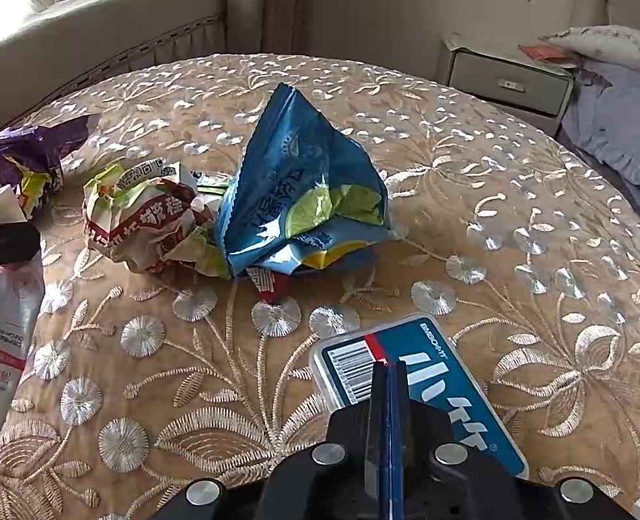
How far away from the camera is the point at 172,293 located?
0.663 ft

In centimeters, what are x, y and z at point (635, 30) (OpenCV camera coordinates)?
(103.7, -83.7, 88.1)

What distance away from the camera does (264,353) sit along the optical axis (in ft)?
0.584

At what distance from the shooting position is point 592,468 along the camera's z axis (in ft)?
0.424

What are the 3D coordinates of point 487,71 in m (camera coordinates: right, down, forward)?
(0.556, -0.671, 1.195)

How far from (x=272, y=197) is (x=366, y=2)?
5.216 ft

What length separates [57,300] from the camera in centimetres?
19.3

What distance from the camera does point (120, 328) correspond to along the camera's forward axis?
18.4cm

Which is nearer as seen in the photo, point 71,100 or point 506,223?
point 506,223

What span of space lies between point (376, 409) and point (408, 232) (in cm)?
16.3

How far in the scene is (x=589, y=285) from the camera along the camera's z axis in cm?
21.5

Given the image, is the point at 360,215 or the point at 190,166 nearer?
the point at 360,215

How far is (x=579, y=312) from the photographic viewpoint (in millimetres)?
198

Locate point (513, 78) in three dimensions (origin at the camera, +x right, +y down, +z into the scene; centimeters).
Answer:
(65.5, -66.0, 118.8)

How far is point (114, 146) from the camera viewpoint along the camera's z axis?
1.063ft

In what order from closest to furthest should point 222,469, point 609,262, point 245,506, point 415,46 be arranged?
point 245,506 < point 222,469 < point 609,262 < point 415,46

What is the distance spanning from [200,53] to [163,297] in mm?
973

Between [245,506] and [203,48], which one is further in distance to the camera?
[203,48]

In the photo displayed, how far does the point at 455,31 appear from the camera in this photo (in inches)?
55.29

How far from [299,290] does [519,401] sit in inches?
4.81

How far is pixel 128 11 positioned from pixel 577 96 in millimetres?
1391

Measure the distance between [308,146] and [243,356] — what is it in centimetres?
9.9

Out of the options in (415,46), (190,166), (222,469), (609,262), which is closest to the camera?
(222,469)
